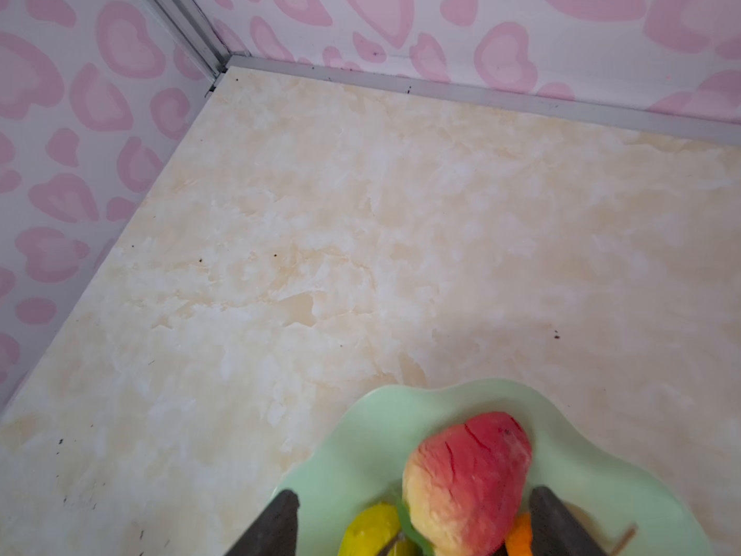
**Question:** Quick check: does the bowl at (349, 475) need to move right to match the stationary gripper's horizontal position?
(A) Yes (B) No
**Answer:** (A)

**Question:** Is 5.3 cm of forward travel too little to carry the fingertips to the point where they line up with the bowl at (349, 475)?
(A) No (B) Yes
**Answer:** (B)

